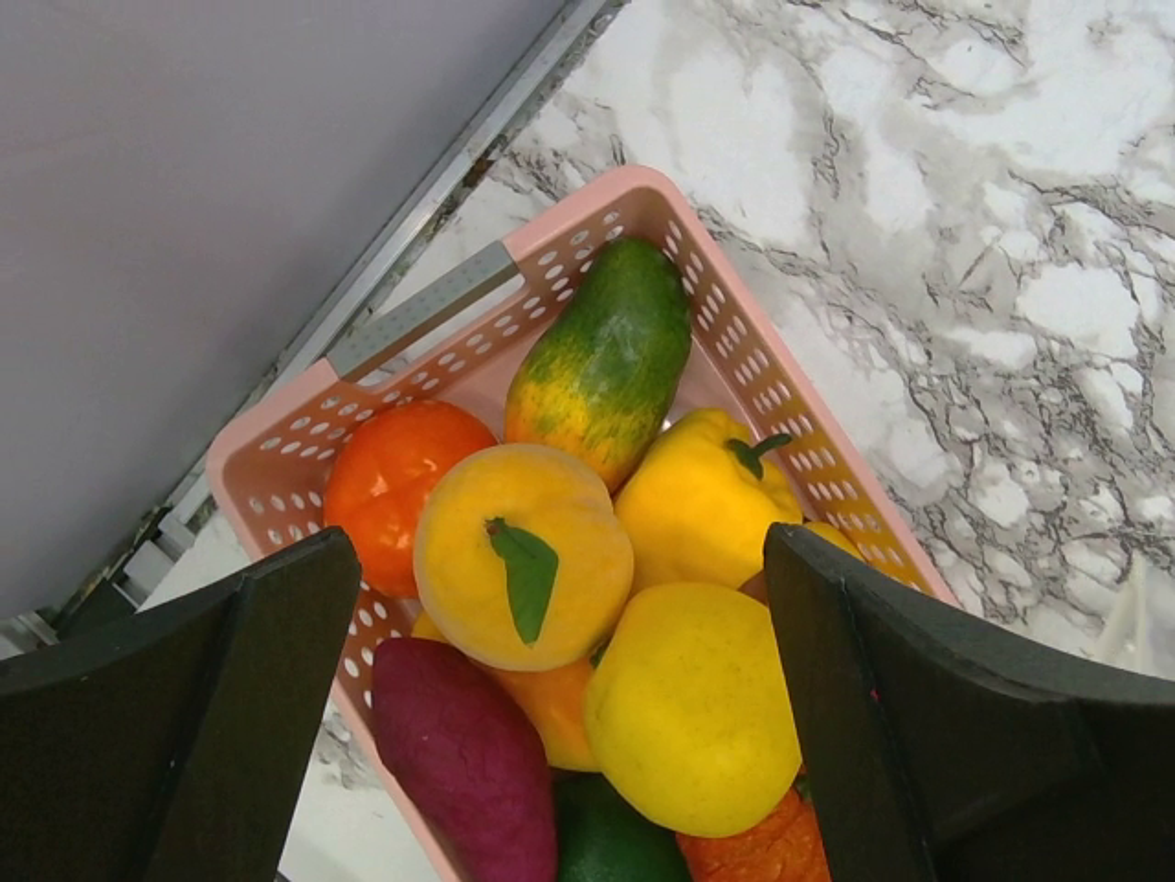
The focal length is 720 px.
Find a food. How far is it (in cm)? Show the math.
Location: (593, 390)
Edges: (549, 328), (674, 390)
Size in the image = √((674 − 549)² + (390 − 328)²) = 140 px
True size ≈ 5.8 cm
Depth = focal length × true size ÷ size in the image = 720 × 5.8 ÷ 140 = 29.8 cm
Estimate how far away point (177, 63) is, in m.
0.227
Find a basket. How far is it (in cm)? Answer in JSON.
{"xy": [270, 454], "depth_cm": 28.9}
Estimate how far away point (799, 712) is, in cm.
12.9
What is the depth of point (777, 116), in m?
0.348
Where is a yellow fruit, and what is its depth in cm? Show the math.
Location: (687, 708)
Edges: (659, 587), (714, 837)
Size in the image = √((714 − 659)² + (837 − 587)²) = 256 px
True size ≈ 7.9 cm
Depth = focal length × true size ÷ size in the image = 720 × 7.9 ÷ 256 = 22.2 cm
